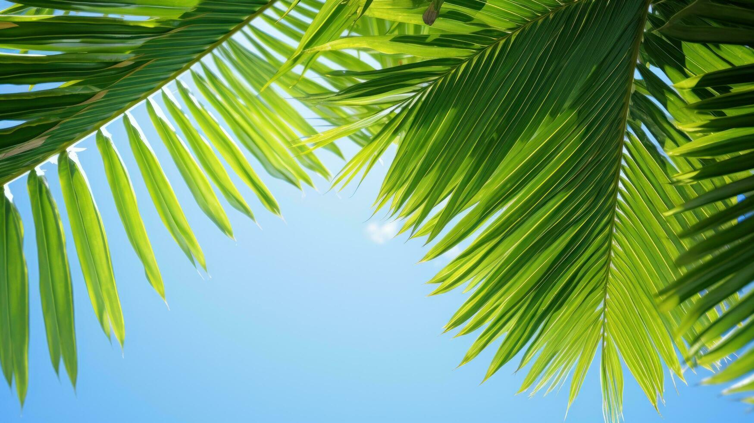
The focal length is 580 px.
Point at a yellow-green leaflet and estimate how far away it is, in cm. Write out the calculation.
Pixel: (54, 275)
Opposite edges: (39, 171), (73, 385)
Size in pixels = sqrt((73 - 39)**2 + (385 - 171)**2) = 217 px
True size ~ 40.0 cm
Distance from the camera = focal length * true size / size in pixels = 580 * 40.0 / 217 = 106.9 cm
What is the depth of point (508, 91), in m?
0.888
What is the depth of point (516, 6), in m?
0.883
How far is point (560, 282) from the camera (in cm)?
95.8
